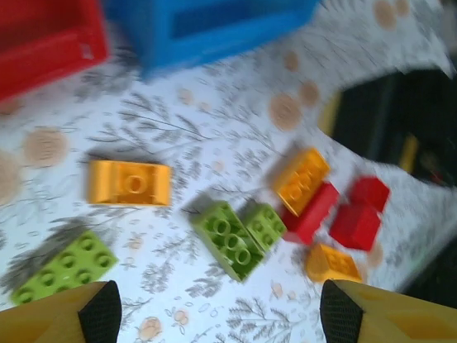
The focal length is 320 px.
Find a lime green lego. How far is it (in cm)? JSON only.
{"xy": [221, 231], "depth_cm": 27.0}
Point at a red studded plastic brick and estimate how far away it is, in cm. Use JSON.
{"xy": [355, 226], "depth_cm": 32.3}
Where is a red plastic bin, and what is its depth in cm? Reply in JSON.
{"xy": [40, 26], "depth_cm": 23.0}
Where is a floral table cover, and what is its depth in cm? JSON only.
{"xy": [225, 121], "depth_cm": 29.7}
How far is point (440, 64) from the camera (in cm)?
45.5
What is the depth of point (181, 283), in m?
0.270
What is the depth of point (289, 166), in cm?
32.6
